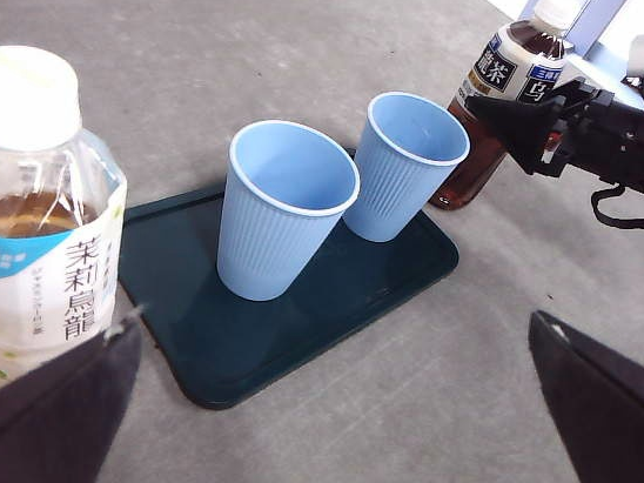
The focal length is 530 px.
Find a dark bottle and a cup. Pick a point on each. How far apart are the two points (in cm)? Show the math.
Dark bottle: pixel (520, 65), depth ≈ 41.6 cm
Cup: pixel (400, 182), depth ≈ 40.2 cm
Difference in the image plane ≈ 13.2 cm
Depth difference = 41.6 − 40.2 = 1.4 cm
Straight-line distance = √(difference in the image plane² + depth difference²) = √(13.2² + 1.4²) = 13.3 cm
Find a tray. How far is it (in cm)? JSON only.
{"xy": [227, 344], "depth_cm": 35.0}
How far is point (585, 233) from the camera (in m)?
0.587
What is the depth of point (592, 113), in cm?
40.3
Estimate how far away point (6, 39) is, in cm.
48.6
